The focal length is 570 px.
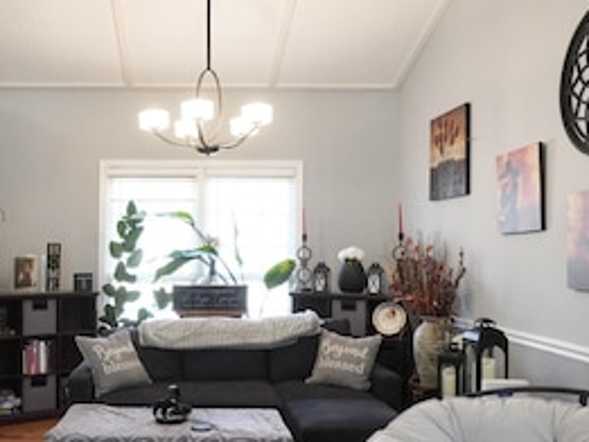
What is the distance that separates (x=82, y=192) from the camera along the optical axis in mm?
5281

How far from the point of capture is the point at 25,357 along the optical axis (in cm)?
450

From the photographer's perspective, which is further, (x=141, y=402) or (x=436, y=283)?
(x=436, y=283)

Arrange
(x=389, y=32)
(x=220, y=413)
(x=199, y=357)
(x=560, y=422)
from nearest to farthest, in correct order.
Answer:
(x=560, y=422)
(x=220, y=413)
(x=199, y=357)
(x=389, y=32)

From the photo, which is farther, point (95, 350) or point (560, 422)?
point (95, 350)

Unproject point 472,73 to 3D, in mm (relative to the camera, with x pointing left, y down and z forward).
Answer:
(-1200, -1024, 4398)

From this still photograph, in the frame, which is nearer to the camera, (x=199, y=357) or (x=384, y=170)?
(x=199, y=357)

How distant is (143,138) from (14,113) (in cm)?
125

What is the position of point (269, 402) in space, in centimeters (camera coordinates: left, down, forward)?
(19, 122, 380)

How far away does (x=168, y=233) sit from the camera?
541 centimetres

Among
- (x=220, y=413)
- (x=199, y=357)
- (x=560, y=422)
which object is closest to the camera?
(x=560, y=422)

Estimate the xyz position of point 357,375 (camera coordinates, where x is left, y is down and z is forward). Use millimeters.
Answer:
(-407, 1090, 4076)

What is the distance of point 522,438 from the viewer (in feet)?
7.24

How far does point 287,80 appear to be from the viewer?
5.51 m

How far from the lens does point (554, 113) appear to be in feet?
11.4

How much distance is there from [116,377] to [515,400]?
2528 millimetres

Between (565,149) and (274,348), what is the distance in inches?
90.3

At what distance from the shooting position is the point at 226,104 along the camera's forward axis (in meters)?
5.58

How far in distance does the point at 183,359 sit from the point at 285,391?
0.82m

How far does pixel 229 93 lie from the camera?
5.58 meters

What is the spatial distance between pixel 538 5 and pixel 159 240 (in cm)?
348

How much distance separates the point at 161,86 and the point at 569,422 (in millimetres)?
4368

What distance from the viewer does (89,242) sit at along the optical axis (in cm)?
526
